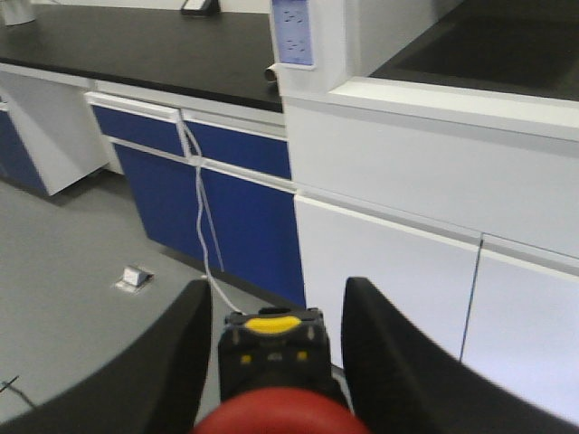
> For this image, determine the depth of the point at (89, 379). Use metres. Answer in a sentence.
The distance from the camera to the point at (89, 379) is 0.073 m.
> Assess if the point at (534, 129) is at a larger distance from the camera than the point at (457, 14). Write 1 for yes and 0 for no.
0
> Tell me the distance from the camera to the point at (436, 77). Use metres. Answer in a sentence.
Relative to the camera, the point at (436, 77) sits at a depth of 0.784 m.
